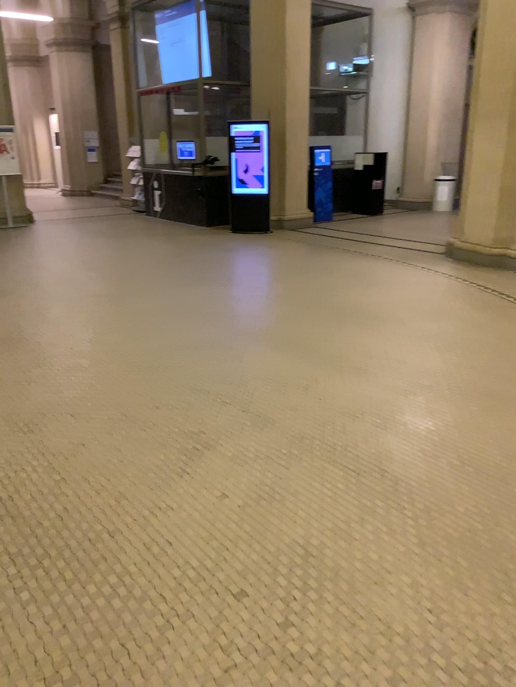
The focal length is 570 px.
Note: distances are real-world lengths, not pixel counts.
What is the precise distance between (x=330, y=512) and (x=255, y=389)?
1.31 m

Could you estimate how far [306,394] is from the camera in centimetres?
353

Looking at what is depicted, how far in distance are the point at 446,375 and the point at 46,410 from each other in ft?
8.34

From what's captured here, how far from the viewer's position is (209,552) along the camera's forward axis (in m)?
2.18

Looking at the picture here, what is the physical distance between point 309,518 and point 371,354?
1.99 m

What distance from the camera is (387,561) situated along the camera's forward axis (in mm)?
2133

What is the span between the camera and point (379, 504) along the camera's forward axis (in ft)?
8.08

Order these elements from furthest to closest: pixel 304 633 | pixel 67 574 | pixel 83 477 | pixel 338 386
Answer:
1. pixel 338 386
2. pixel 83 477
3. pixel 67 574
4. pixel 304 633

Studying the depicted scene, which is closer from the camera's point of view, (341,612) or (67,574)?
(341,612)

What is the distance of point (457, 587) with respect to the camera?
200 centimetres

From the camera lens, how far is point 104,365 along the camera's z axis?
4039 mm

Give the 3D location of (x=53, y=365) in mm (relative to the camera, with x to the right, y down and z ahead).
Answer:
(-1444, 207, 4055)

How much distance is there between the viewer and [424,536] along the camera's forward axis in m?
2.26

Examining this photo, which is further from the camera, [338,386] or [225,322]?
[225,322]

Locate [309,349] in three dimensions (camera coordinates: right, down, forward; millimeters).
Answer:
(391, 97, 4273)

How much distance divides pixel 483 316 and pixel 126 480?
11.6 feet

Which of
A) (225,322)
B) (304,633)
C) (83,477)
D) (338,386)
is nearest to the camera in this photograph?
(304,633)

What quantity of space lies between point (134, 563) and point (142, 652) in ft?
1.32

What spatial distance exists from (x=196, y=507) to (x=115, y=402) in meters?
1.21

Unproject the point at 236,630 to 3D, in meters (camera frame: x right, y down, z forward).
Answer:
(-0.07, 0.95, 1.84)

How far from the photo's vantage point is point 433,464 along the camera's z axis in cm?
276

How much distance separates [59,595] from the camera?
198 centimetres
